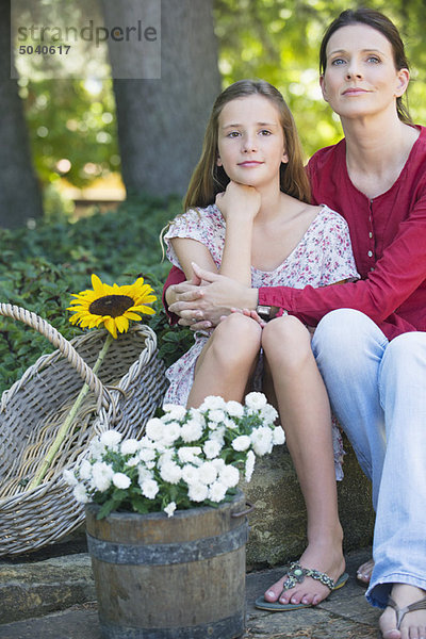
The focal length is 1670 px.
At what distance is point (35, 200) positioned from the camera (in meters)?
15.8

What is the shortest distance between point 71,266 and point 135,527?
18.6 feet

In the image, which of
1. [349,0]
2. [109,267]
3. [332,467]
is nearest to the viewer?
[332,467]

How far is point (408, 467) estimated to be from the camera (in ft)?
15.1

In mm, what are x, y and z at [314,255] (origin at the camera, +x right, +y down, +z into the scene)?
(364, -231, 5996)

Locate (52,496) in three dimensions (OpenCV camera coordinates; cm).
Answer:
(-49, 54, 507)

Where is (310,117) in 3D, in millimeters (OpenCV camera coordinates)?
(1570, -3251, 26969)

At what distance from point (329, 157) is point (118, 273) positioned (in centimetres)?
333

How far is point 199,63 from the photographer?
13.7 metres

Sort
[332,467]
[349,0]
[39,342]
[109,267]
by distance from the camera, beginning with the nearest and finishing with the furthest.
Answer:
[332,467] → [39,342] → [109,267] → [349,0]

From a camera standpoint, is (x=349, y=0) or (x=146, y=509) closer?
(x=146, y=509)

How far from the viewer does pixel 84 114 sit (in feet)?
98.0

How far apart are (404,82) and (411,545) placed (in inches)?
83.7

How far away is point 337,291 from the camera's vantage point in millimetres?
5504

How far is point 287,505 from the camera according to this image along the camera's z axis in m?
5.56

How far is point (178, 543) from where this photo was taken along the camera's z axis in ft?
13.1

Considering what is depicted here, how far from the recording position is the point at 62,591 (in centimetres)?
494

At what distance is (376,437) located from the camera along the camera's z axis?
5113 mm

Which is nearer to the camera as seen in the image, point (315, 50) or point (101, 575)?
point (101, 575)

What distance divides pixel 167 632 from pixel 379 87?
7.99ft

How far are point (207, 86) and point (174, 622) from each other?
1005 centimetres

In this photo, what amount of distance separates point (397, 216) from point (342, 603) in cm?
158

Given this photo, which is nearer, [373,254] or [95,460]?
[95,460]
